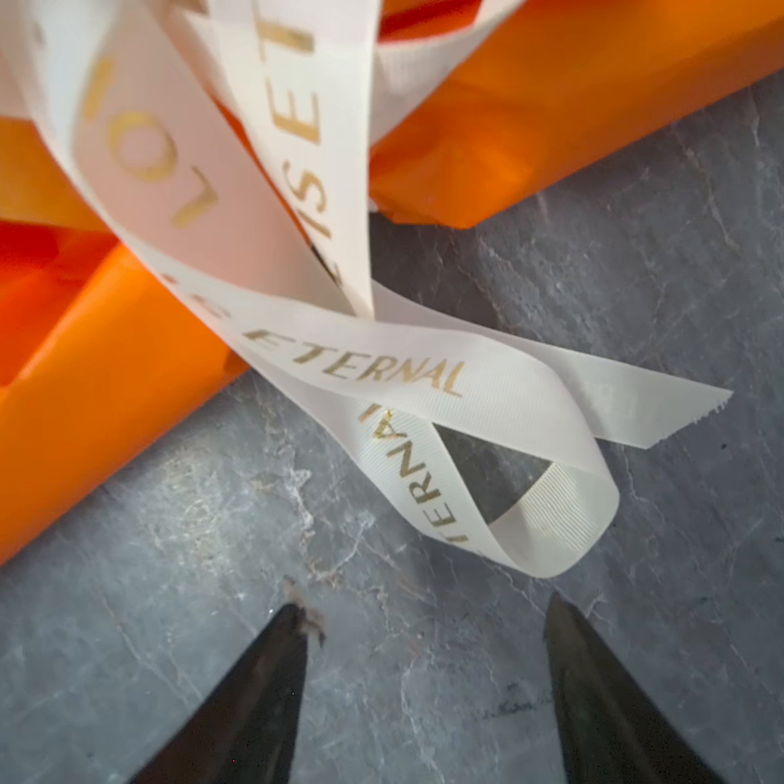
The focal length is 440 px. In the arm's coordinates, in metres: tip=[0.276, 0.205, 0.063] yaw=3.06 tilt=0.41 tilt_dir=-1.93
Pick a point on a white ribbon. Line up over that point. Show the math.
White ribbon: at (138, 134)
Spot straight below the gripper: (401, 526)
Gap right in the image ≈ -0.042 m
Gap up in the image ≈ 0.084 m
Image right, in the arm's axes = (cos(yaw), sin(yaw)) = (cos(3.06), sin(3.06)) = (-0.997, 0.082)
Image up, in the arm's axes = (-sin(yaw), cos(yaw)) = (-0.082, -0.997)
Move = gap right × image right + gap up × image up = -0.042 × (-0.997, 0.082) + 0.084 × (-0.082, -0.997) = (0.035, -0.087) m
Goal = tip + move = (0.276, 0.205) + (0.035, -0.087) = (0.311, 0.118) m
Distance to move = √(0.035² + (-0.087)²) = 0.094 m
Already lined up (within 0.02 m)? 0.094 ≥ 0.02, so no
